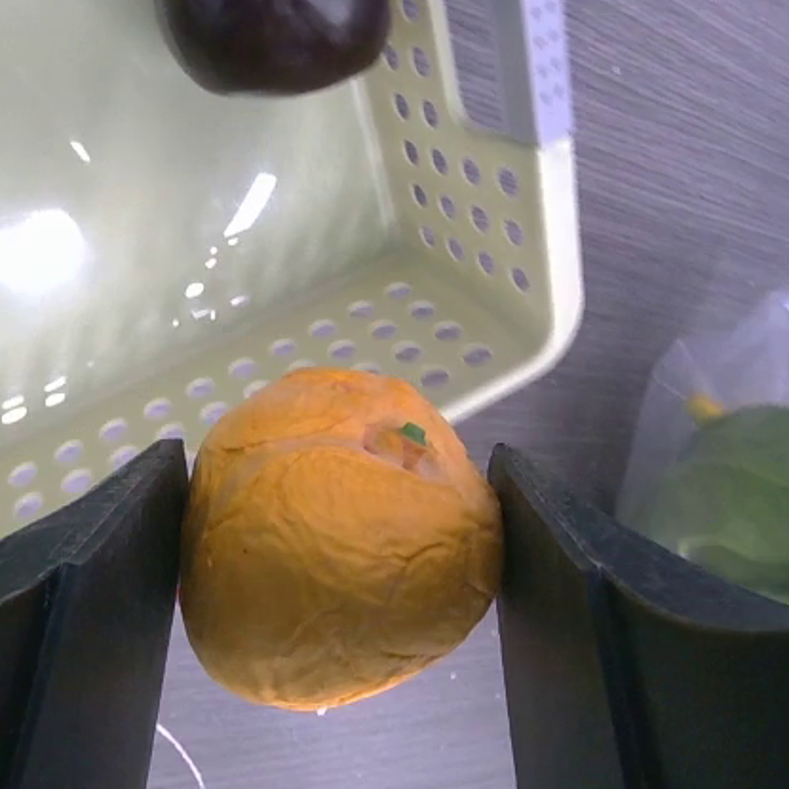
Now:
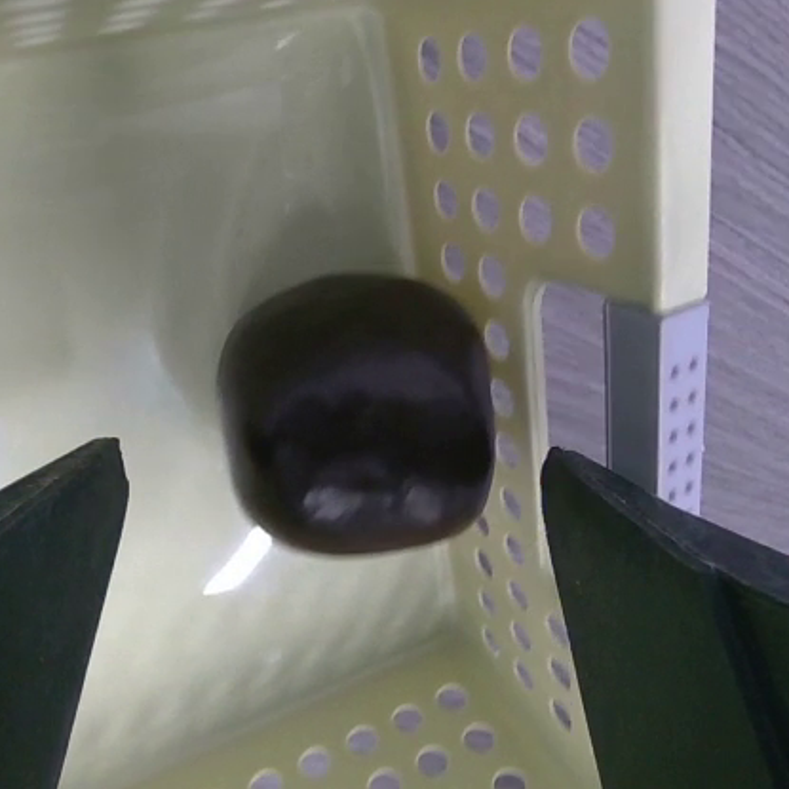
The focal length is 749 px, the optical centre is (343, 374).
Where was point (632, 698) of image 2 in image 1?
on the gripper
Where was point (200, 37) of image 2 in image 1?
out of view
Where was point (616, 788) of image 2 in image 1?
on the gripper
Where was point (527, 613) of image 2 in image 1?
[447, 174]
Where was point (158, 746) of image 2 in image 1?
[149, 354]
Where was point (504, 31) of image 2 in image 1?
out of view
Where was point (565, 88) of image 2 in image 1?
out of view
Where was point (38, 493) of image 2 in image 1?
on the gripper
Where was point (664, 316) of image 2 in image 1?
out of view
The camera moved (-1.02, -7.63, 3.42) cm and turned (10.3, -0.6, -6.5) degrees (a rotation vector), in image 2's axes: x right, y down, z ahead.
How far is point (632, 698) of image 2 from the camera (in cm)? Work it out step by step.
Match in image 1: it moves with the camera, so can't triangulate
Depth ≈ 10.3 cm
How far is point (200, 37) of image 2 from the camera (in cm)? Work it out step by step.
Match in image 1: out of view, so can't triangulate
Depth ≈ 15.4 cm
